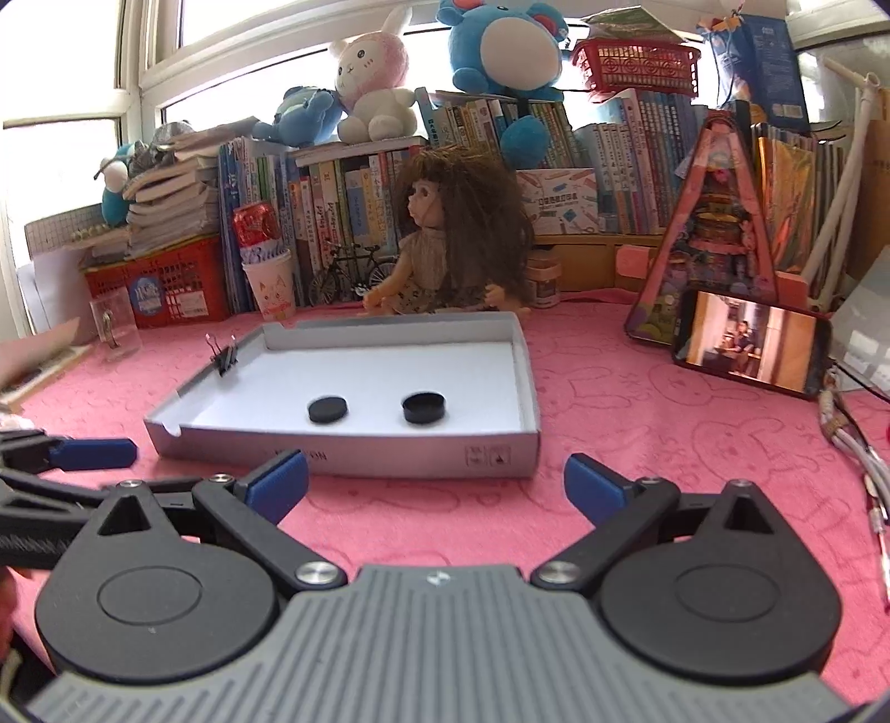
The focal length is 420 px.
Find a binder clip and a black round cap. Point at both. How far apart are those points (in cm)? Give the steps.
Binder clip: pixel (223, 357), depth ≈ 38.7 cm
Black round cap: pixel (424, 407), depth ≈ 31.8 cm
Difference in the image plane ≈ 21.4 cm
Depth difference = 38.7 - 31.8 = 6.9 cm
Total distance = sqrt(difference in the image plane^2 + depth difference^2) = sqrt(21.4^2 + 6.9^2) = 22.5 cm
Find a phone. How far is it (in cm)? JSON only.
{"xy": [724, 335], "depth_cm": 33.0}
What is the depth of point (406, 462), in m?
0.250
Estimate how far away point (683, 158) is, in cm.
51.5
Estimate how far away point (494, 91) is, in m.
0.558
